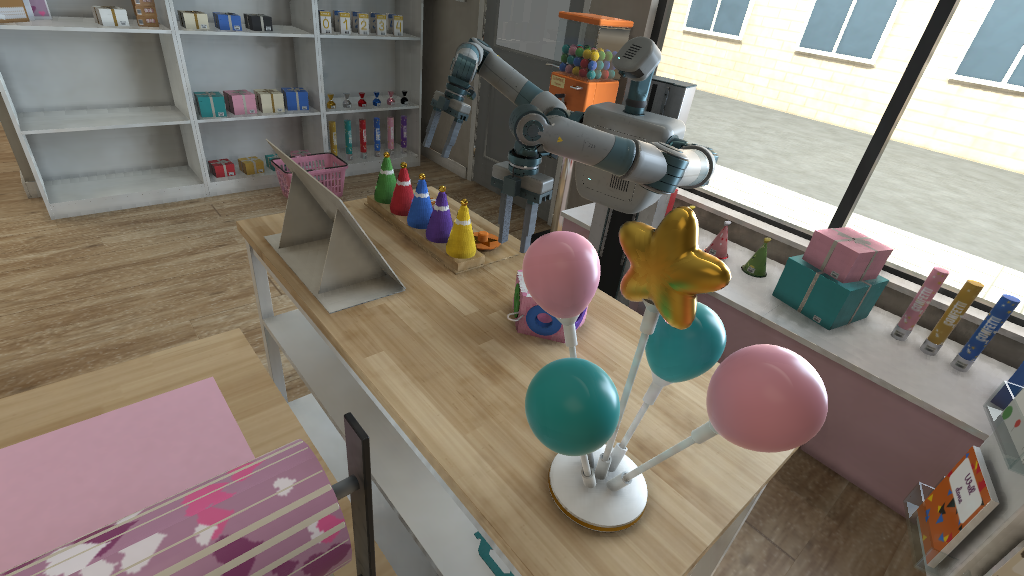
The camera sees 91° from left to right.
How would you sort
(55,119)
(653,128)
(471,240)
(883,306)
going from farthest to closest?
(55,119) → (883,306) → (653,128) → (471,240)

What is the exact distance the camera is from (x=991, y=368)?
1.833 meters

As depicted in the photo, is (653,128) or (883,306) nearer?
(653,128)

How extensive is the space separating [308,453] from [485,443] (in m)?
0.545

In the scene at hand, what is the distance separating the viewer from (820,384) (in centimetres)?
51.2

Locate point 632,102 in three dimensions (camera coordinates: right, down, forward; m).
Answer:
(0.368, -0.566, 1.539)

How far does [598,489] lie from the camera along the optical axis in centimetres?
77.6

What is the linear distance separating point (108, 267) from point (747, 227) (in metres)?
3.163

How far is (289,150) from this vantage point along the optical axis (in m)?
3.867

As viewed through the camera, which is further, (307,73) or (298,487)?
(307,73)

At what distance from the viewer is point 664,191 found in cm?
111.7

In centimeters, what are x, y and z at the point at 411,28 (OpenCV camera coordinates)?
(-75.6, -195.3, 379.6)

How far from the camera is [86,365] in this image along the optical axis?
1946 mm

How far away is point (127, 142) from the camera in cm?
318.7

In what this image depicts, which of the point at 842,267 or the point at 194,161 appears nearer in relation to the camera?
the point at 842,267

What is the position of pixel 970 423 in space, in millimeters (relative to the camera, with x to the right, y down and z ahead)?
(1417, 419, 1559)

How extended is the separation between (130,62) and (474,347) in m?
3.283

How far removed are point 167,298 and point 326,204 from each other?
63.91 inches

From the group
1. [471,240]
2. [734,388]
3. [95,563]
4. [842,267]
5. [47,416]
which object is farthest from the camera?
[842,267]

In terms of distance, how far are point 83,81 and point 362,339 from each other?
3139 mm

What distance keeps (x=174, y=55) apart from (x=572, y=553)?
3413mm

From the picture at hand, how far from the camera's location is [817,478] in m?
1.891

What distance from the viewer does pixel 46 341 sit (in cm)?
202.9
